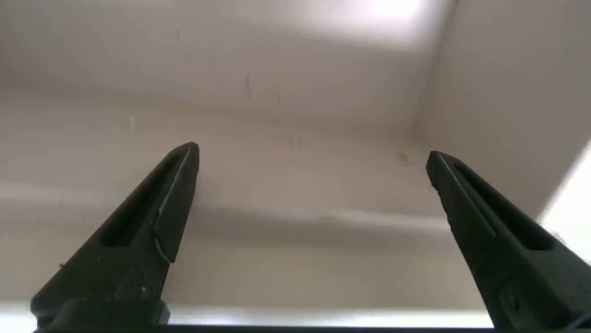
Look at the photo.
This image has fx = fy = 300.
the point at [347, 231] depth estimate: 14.8 cm
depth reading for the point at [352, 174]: 18.0 cm
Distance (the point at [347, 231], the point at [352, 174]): 4.3 cm
